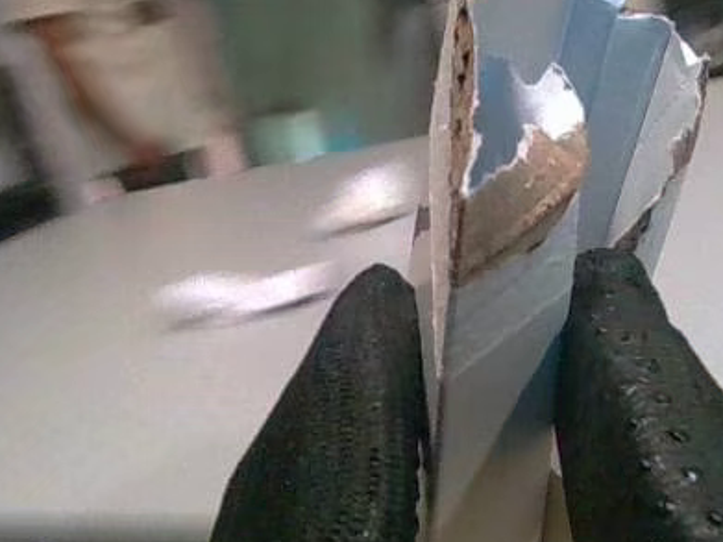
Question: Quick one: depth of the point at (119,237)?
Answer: 77.5 centimetres

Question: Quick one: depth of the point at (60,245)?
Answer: 81.9 centimetres

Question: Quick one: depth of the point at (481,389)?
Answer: 7.5 centimetres

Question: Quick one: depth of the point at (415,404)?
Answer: 7.0 centimetres

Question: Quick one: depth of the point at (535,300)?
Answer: 7.2 centimetres

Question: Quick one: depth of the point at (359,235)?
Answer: 54.5 centimetres

